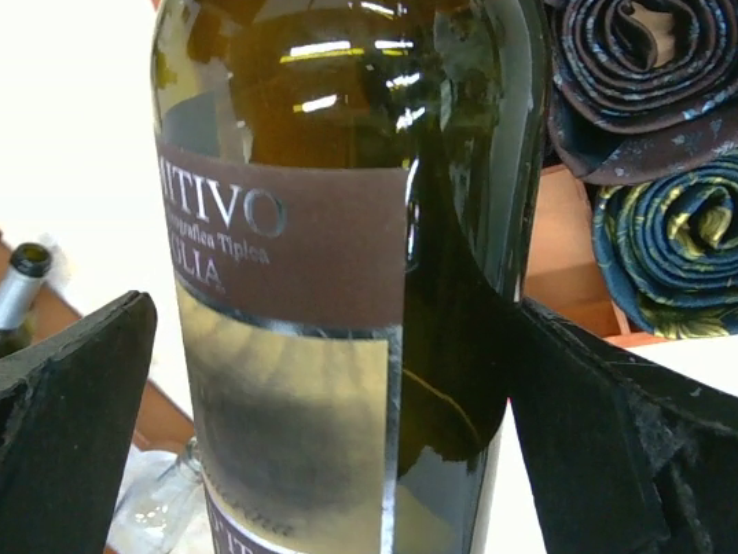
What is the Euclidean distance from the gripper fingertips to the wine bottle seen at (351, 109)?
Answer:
7.4 centimeters.
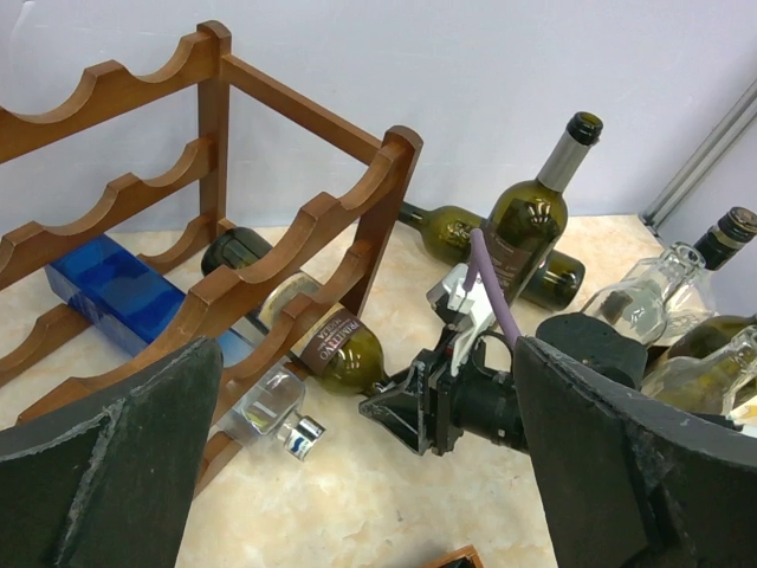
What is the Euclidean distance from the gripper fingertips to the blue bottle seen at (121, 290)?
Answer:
39.9 centimeters.
